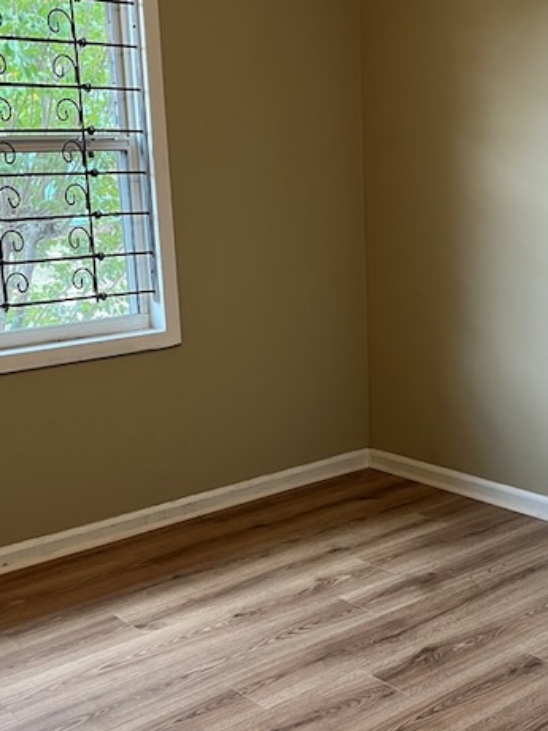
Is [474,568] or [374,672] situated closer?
[374,672]

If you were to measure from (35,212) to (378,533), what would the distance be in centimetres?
164

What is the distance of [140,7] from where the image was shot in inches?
141

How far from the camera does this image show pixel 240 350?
400cm

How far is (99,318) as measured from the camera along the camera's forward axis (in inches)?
146

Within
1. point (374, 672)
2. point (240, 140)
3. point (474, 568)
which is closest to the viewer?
point (374, 672)

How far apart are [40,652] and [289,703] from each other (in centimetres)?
80

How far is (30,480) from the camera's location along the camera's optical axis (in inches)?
139

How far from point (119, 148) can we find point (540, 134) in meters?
1.48

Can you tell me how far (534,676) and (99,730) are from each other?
111 cm

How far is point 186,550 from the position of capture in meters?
3.60

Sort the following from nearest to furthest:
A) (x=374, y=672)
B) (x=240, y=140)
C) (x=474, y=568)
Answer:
(x=374, y=672)
(x=474, y=568)
(x=240, y=140)

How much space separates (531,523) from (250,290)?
139 centimetres

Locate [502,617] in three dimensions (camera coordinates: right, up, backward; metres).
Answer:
(0.67, -0.74, -2.92)

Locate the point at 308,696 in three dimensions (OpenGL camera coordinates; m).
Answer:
(0.09, -0.84, -2.55)

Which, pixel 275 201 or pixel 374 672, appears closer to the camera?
pixel 374 672

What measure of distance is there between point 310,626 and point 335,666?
0.84 feet

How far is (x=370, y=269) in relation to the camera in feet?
14.2

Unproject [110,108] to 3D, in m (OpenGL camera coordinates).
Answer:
(-0.57, 0.90, -3.65)

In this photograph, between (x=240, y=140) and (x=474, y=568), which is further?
(x=240, y=140)

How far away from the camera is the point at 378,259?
14.1 ft

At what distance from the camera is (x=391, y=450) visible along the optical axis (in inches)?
173

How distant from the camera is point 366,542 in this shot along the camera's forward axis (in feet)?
11.8
